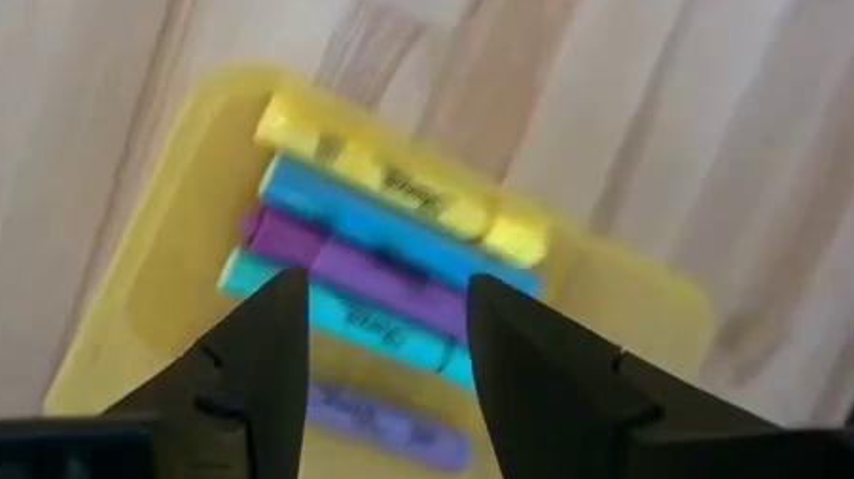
If the image were rotated a full 360 degrees, which side would the yellow bin located at (156,305) be on, left or right? left
If the yellow bin located at (156,305) were slid straight up to the top edge of the photo, would it still be in the right half? no
